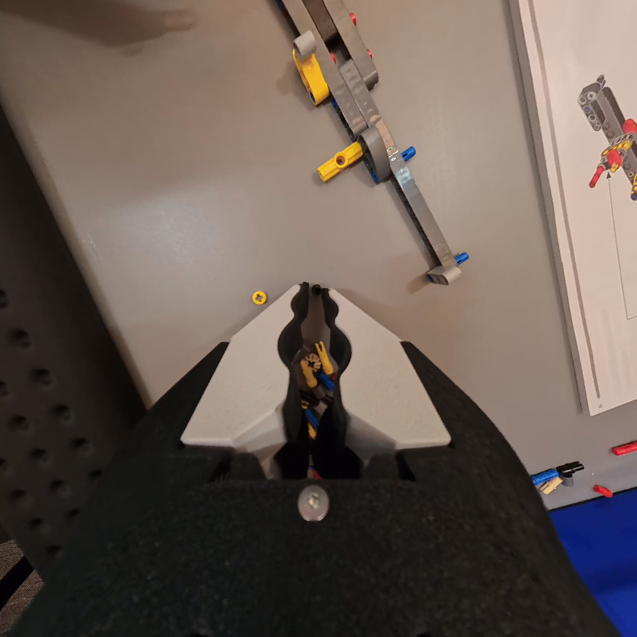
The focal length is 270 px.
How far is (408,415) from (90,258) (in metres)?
0.177

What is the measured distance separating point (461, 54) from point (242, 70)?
4.34 inches

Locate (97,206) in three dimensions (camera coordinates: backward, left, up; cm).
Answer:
(-14.1, 11.7, 5.9)

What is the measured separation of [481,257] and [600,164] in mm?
75

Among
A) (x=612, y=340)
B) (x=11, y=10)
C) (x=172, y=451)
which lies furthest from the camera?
(x=612, y=340)

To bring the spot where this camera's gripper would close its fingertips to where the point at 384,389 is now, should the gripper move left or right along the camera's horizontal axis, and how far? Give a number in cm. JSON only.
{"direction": "right", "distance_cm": 2.0}

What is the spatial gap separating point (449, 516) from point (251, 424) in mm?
45

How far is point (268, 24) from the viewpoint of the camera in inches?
5.04

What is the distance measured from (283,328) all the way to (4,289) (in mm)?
141

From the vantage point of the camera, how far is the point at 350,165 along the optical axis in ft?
0.471

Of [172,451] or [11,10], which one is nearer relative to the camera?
[172,451]

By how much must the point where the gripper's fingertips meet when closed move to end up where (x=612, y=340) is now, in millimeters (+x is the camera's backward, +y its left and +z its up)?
(-18, -188, -29)

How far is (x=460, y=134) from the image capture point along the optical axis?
0.468ft

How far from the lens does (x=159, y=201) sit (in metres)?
0.142

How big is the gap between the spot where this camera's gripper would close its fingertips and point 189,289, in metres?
0.073

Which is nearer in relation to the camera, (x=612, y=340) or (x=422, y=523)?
(x=422, y=523)

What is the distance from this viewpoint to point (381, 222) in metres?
0.151

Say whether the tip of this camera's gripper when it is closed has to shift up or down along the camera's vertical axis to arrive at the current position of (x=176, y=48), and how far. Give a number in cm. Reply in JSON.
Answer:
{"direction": "up", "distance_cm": 11.4}

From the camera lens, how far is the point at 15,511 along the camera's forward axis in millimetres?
155

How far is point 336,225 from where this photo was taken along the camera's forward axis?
0.150 metres

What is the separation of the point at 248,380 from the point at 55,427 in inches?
5.63

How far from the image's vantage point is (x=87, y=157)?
5.34 inches

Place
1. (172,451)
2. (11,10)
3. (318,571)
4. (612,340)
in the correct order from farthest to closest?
(612,340) > (11,10) > (172,451) > (318,571)

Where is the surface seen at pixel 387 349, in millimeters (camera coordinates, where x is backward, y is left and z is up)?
(-91, -24, -11)

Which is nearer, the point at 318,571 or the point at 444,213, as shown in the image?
the point at 318,571

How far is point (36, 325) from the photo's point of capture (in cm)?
13.3

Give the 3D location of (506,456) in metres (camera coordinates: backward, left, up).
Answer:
(-0.061, -0.043, -0.031)
